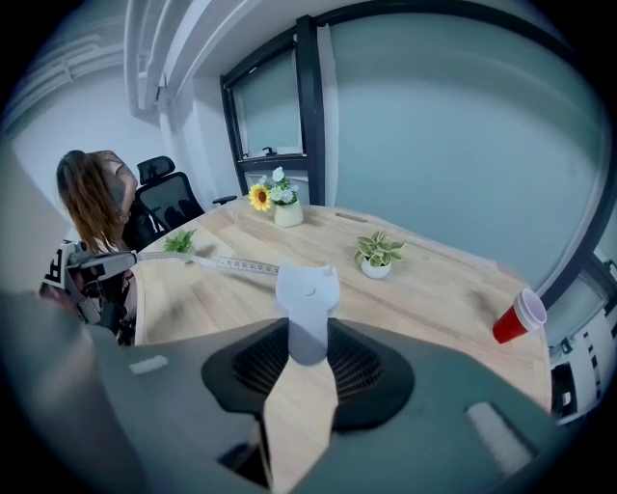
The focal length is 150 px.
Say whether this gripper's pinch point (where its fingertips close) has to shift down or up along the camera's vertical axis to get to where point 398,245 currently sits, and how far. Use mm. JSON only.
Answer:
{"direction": "up", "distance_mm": 54}

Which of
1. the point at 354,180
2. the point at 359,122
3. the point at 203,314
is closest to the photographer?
the point at 203,314

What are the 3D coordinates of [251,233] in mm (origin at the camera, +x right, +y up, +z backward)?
(-196, 45, -487)

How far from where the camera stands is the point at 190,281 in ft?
1.049

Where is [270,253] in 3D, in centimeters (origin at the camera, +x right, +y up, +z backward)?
(-10.1, -2.0, -39.1)

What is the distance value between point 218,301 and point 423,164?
3.056 feet

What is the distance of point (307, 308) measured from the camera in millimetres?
111

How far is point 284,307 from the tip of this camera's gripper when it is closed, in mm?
12

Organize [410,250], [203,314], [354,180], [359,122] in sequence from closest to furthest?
[203,314] < [410,250] < [359,122] < [354,180]

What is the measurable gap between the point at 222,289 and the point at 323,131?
915 mm

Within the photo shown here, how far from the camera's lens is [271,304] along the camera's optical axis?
0.266 metres

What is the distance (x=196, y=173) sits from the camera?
1.393m

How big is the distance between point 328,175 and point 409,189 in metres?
0.488

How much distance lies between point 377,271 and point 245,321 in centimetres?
27.1

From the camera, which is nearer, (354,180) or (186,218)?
(354,180)

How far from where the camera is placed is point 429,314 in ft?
0.695

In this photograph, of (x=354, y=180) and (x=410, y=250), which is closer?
(x=410, y=250)

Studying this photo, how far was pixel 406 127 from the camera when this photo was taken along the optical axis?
48.3 cm

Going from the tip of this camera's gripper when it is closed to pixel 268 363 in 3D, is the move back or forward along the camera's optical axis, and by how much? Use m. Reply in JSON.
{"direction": "back", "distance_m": 0.031}

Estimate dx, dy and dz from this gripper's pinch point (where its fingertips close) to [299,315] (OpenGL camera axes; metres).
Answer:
(0.001, -0.001, 0.000)

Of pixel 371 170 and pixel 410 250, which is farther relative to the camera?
pixel 371 170

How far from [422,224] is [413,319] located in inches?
27.25

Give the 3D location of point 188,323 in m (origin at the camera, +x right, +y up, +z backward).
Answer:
(-0.243, -0.159, -0.227)

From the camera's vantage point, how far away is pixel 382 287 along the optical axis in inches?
10.90

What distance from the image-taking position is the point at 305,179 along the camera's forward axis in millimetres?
983

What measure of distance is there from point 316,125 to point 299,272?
2.828 ft

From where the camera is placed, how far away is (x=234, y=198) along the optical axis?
1.189m
